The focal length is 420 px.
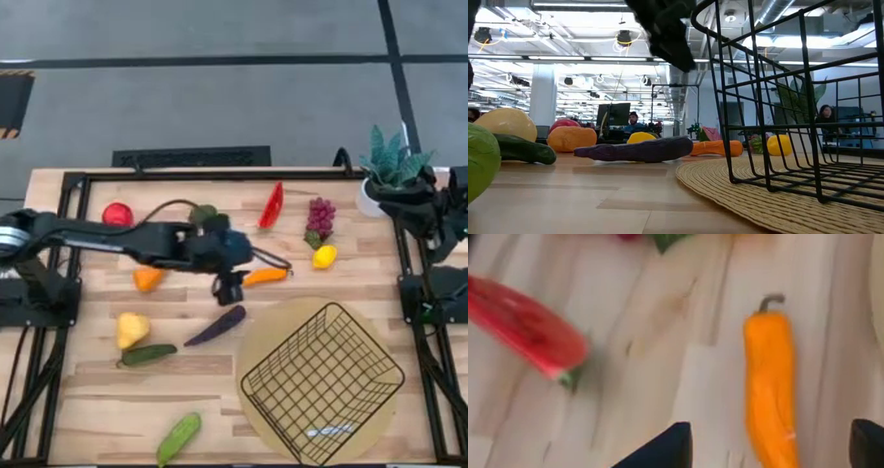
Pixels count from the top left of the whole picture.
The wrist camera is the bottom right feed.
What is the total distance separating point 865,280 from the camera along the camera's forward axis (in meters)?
0.29

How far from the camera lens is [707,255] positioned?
0.33 metres

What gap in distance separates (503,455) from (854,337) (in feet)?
0.87

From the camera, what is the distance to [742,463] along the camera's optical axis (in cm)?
26.6

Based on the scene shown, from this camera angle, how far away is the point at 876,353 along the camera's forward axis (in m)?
0.27

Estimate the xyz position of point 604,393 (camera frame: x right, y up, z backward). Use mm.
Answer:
(-51, -31, -315)

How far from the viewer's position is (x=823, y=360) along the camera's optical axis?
27.4 centimetres

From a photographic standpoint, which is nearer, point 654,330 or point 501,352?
point 654,330

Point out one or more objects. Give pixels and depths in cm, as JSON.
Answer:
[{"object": "orange carrot", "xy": [773, 403], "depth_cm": 24.9}]

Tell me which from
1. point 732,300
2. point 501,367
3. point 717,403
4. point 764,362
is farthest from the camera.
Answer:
point 501,367

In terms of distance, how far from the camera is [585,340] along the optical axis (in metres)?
0.30

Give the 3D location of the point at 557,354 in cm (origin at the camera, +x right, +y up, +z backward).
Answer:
(-7.1, -0.3, -26.6)

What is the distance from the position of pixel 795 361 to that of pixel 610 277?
0.545ft

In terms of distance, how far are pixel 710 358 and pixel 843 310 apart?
100mm

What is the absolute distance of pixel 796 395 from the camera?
0.27 metres

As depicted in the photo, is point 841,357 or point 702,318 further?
point 702,318

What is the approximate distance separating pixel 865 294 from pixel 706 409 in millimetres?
138

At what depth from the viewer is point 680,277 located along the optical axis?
33.3 centimetres
